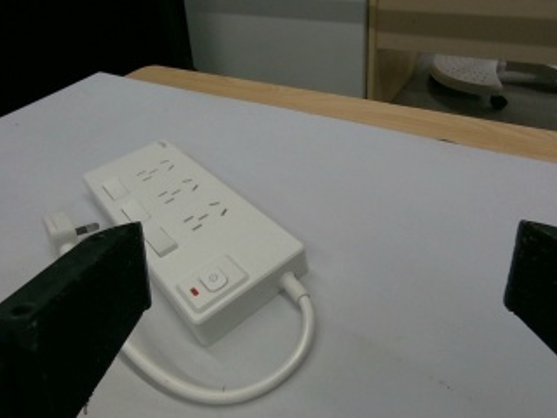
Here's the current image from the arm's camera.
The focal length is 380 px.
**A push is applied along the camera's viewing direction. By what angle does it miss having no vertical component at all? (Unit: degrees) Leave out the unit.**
40

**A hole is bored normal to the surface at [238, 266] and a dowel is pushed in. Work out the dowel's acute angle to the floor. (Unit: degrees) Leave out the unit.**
85

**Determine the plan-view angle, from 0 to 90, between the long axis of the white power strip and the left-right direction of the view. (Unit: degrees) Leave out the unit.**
51

